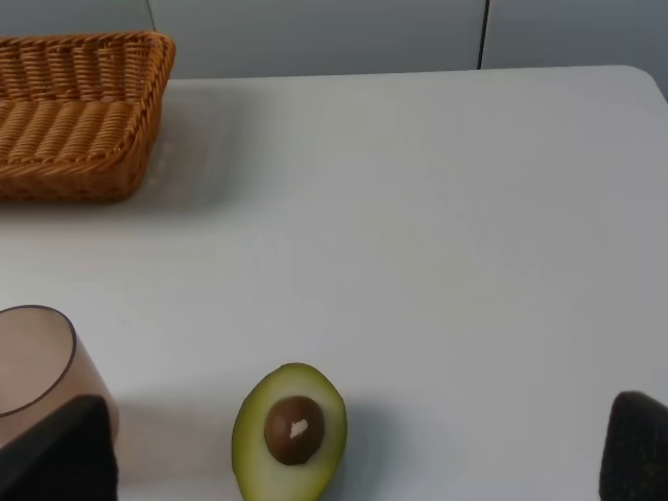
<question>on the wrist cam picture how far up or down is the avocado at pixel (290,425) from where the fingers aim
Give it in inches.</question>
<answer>Down by 5.7 inches</answer>
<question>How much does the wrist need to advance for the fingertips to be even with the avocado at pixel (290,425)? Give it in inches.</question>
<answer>7.4 inches</answer>
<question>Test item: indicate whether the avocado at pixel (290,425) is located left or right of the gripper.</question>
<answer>Left</answer>
